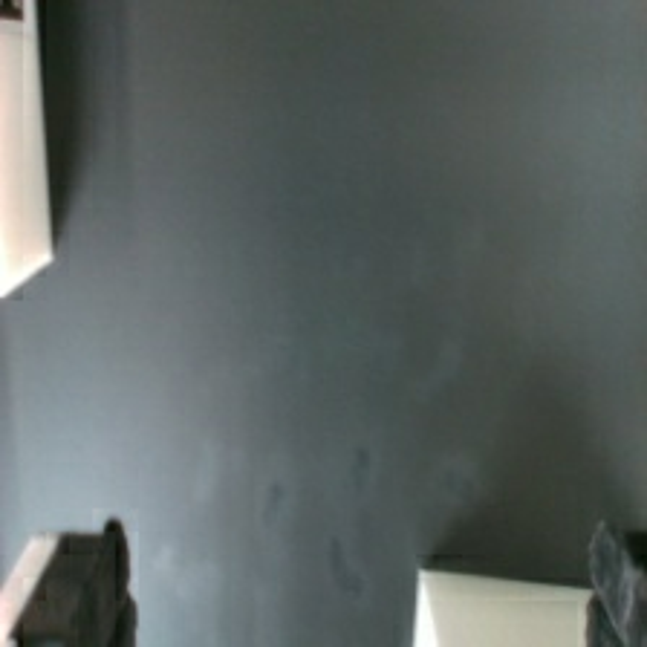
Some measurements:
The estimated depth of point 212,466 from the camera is 7.9 inches.
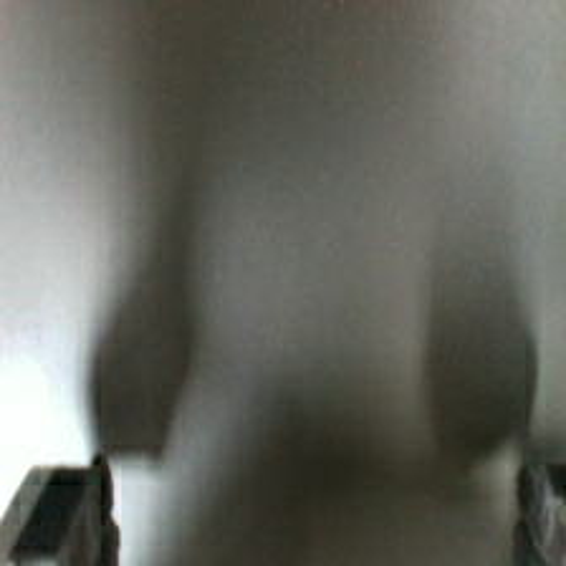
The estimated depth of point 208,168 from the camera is 3.1 inches.
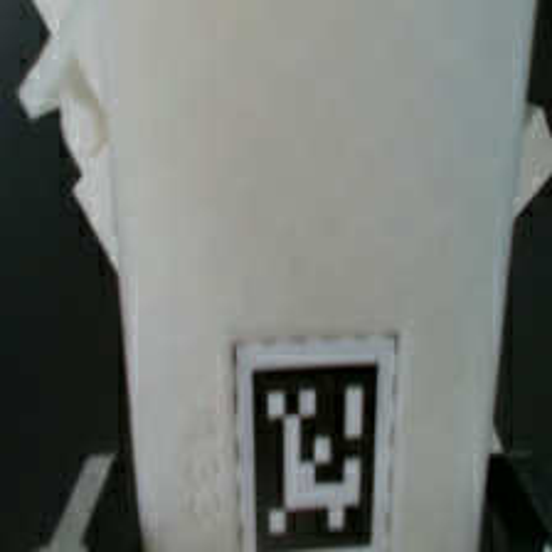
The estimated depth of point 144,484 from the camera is 2.1 inches.
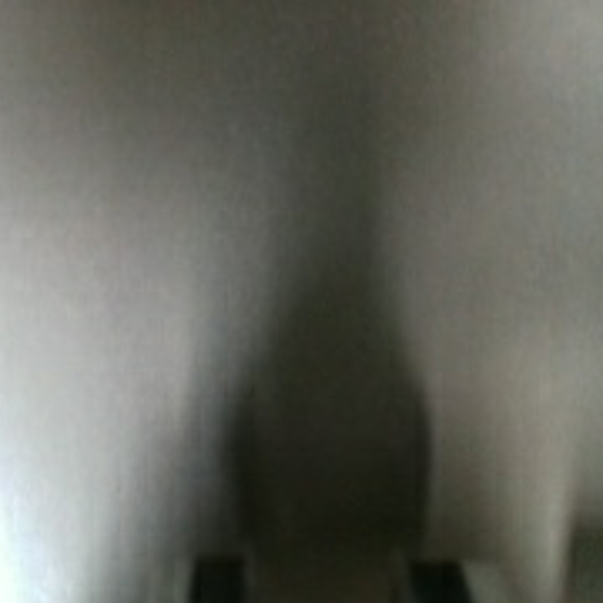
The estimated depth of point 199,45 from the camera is 2.9 inches.
